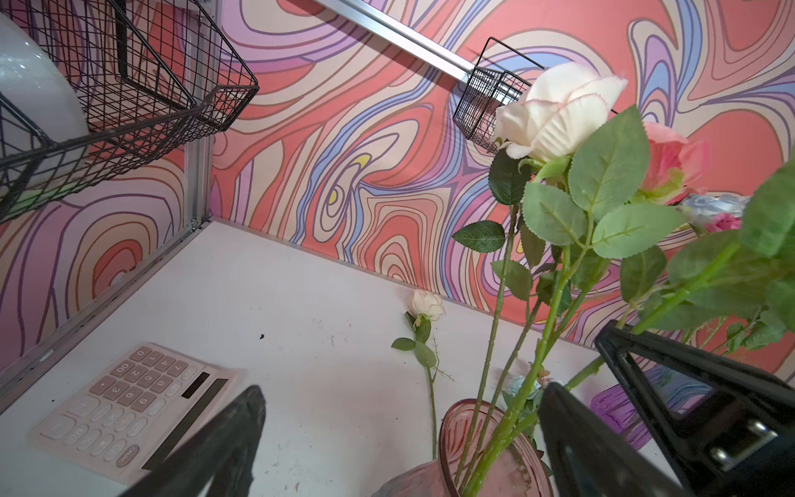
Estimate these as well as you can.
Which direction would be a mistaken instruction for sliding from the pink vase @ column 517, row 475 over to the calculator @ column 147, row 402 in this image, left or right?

right

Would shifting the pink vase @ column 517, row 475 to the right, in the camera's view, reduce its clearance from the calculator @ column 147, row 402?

no

